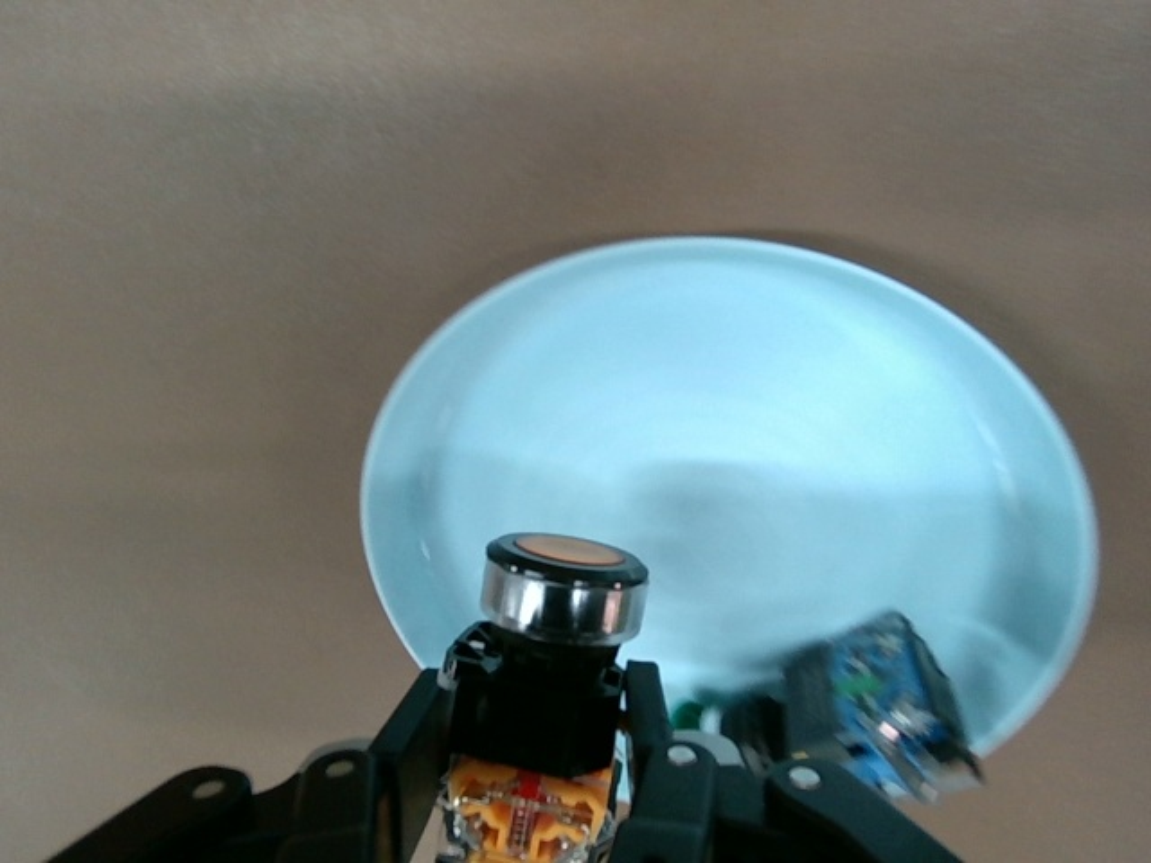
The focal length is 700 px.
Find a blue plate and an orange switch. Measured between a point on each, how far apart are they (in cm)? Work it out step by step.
Blue plate: pixel (720, 414), depth ~ 17.9 cm
Orange switch: pixel (556, 621), depth ~ 14.3 cm
Gap across the image ~ 6.0 cm
Depth gap = 17.9 - 14.3 = 3.6 cm
Straight-line distance = sqrt(gap across the image**2 + depth gap**2) = sqrt(6.0**2 + 3.6**2) = 7.0 cm
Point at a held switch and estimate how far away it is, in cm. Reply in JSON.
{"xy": [880, 694], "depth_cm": 17.9}
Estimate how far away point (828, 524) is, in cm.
18.6
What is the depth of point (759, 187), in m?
0.154
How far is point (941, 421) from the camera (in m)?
0.165
